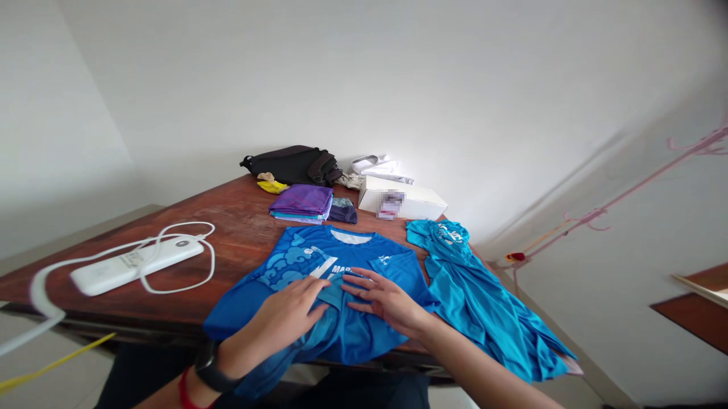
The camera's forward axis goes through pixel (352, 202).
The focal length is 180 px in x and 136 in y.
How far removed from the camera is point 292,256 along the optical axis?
42.5cm

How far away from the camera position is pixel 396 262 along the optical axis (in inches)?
18.87

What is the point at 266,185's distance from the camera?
27.61 inches

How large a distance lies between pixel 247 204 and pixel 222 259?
0.281 meters

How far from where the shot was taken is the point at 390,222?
674 millimetres

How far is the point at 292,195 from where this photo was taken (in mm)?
604

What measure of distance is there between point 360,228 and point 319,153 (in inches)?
25.76

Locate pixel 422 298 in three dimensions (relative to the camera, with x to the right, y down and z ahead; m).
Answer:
(0.154, 0.280, 0.385)

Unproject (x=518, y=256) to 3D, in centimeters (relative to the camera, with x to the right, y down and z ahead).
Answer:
(125.5, 54.1, 132.9)

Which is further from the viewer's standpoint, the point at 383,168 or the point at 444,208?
the point at 383,168

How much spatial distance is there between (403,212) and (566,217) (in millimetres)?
1233

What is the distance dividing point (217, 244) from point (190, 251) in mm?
59

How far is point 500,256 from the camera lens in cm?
150.6

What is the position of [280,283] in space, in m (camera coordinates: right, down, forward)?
(-0.145, 0.218, 0.354)

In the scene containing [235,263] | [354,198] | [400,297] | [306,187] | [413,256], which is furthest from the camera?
[354,198]

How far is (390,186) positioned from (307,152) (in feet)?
1.790

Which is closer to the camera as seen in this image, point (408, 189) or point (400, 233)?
point (400, 233)

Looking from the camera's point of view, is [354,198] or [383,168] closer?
[354,198]

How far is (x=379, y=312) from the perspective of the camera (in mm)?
316

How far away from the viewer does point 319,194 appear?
2.197 feet

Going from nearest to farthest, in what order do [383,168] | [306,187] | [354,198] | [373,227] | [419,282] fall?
[419,282] → [373,227] → [306,187] → [354,198] → [383,168]

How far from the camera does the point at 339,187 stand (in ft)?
3.065

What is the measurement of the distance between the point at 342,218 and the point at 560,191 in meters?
1.380
